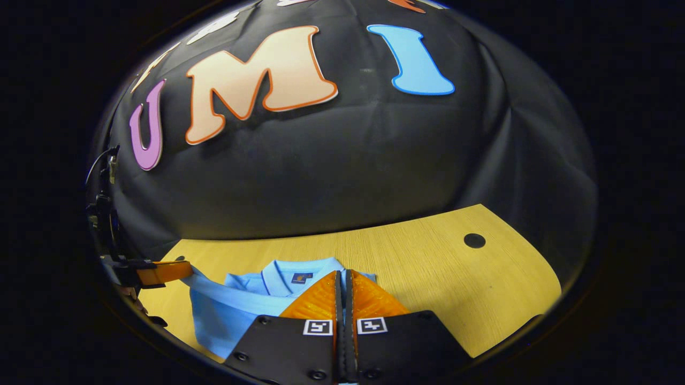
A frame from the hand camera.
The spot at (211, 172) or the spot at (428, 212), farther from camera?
It would be the spot at (428, 212).
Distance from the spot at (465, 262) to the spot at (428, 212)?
Estimated: 8.3 inches.
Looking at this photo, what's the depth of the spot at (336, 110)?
It's about 11.3 inches away.
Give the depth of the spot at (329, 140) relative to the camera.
Somewhere near 12.4 inches.
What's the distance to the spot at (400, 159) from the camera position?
Approximately 13.7 inches.
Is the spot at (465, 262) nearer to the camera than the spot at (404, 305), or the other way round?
The spot at (404, 305) is nearer the lens.
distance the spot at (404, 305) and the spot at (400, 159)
Just about 12.7 inches.
